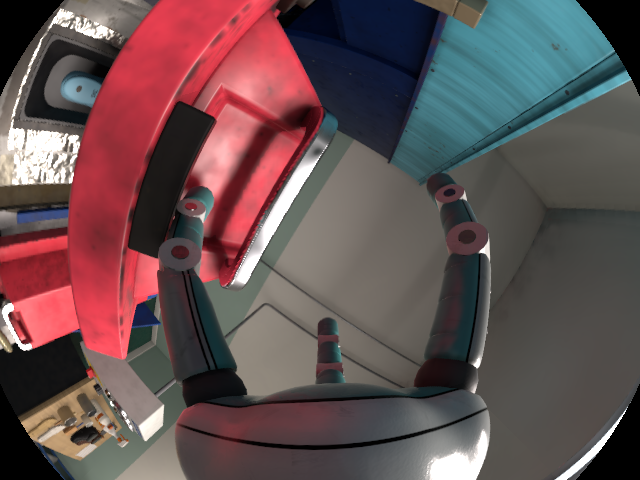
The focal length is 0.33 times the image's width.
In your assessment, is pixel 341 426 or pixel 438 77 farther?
pixel 438 77

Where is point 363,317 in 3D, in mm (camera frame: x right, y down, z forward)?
(315, 561, 1438)

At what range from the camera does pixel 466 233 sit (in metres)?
0.066

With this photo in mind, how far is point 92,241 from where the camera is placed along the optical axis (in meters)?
0.056

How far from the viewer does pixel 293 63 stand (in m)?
0.096

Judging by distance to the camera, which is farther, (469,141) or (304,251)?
(304,251)

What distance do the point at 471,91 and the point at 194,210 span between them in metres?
0.530

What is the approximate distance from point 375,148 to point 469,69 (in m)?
0.988

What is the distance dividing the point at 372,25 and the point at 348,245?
1229 millimetres

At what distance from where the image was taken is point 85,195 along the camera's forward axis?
47 mm

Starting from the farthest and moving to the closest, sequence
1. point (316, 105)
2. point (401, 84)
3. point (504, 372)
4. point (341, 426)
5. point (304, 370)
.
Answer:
point (304, 370)
point (504, 372)
point (401, 84)
point (316, 105)
point (341, 426)

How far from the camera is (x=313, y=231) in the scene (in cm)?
144.0

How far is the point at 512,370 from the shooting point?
685 mm

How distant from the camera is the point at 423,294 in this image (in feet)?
4.341

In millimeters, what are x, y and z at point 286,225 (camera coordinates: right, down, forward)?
(-236, -102, 1477)

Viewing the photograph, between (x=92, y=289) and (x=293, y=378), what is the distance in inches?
79.93

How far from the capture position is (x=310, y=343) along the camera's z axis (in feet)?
5.118

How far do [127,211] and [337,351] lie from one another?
153mm

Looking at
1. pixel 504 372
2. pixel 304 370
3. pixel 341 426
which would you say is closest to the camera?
pixel 341 426

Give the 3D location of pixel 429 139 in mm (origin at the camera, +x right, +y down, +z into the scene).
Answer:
(398, -366, 638)

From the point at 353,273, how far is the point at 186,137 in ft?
4.616

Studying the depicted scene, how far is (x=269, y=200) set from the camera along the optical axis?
12.0cm

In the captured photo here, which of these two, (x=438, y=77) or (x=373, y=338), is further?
(x=373, y=338)
